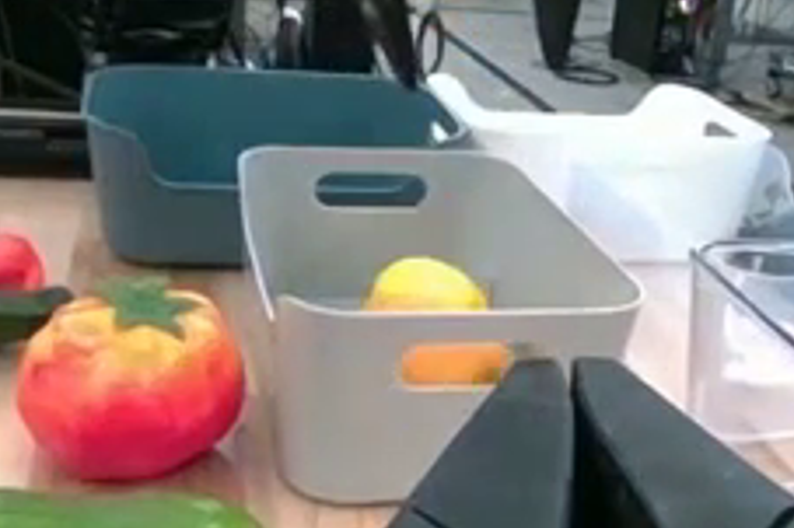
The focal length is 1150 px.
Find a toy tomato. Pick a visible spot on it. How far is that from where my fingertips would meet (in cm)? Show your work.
Where the fingertips would meet: at (566, 410), depth ≈ 10.9 cm
Toy tomato: at (131, 375), depth ≈ 39.3 cm
Forward = object depth - fingertip depth = 39.3 - 10.9 = 28.4 cm
Right of the fingertips ≈ -12.2 cm
Down from the fingertips ≈ 3.6 cm
Distance = √(forward² + right² + down²) = √(28.4² + (-12.2)² + 3.6²) = 31.1 cm
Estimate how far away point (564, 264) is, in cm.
49.8
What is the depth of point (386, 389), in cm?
39.9
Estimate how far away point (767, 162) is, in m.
0.688
